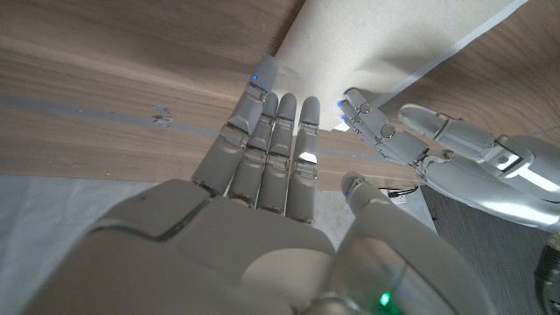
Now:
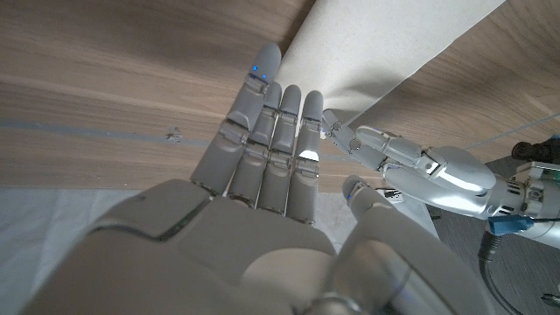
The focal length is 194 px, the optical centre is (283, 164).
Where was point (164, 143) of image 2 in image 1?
[151, 128]
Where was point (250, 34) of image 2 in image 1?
out of view
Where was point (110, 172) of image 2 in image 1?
[89, 160]
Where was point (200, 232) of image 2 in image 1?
on the gripper
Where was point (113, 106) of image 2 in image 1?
[82, 74]
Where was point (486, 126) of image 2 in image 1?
[515, 125]
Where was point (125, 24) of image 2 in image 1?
out of view
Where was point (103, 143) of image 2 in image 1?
[76, 123]
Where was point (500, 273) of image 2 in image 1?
[494, 276]
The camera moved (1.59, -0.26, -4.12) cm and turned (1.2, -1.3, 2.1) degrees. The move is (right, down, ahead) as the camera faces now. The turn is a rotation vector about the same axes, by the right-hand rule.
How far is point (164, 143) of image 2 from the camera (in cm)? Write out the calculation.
Same point in image 1: (151, 128)
Lens distortion: small
With the camera's turn undone = (151, 128) rotated by (-1.2, 1.3, -2.1) degrees = (157, 137)
Shift in x = 157 - 164 = -7 px, too small to triangulate
Depth ≈ 29.3 cm
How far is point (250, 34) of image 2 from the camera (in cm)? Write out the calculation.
Same point in image 1: out of view, so can't triangulate
Depth ≈ 15.7 cm
